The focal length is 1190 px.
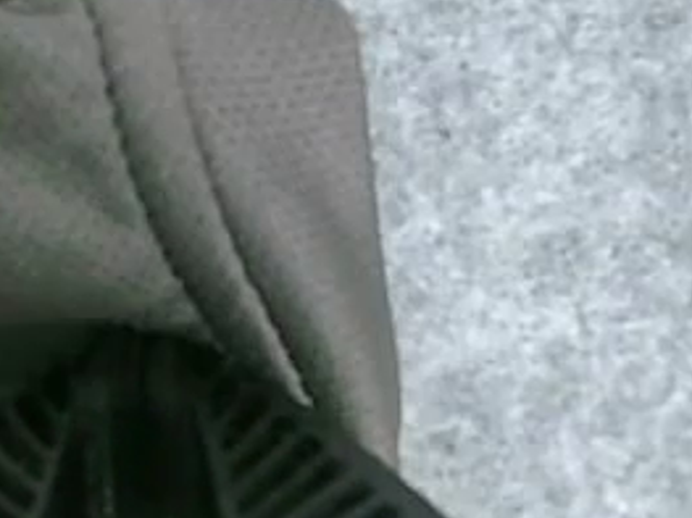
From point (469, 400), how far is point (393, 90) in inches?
1.36

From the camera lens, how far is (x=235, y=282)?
0.114 meters

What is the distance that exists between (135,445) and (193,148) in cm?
3.0

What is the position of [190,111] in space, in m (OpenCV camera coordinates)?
(-0.015, -0.014, 0.114)

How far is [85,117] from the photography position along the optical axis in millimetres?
111

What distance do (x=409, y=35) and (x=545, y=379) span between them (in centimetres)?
4.0

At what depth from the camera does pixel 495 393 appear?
0.132 meters

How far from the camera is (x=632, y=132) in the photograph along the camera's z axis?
0.131 meters

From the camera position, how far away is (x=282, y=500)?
0.103 m

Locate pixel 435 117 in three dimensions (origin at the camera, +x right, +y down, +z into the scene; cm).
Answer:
(1.0, -1.6, 13.1)

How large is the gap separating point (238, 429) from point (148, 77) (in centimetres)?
3.4

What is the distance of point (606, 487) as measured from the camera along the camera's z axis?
0.132 m

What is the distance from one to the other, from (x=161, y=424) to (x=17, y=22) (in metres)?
0.042

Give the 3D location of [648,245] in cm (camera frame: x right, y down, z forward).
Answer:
(3.2, -0.2, 13.2)

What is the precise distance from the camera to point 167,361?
0.389 feet

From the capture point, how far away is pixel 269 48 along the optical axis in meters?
0.118

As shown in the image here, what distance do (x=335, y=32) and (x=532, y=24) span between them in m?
0.023

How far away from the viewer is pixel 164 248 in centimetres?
11.4
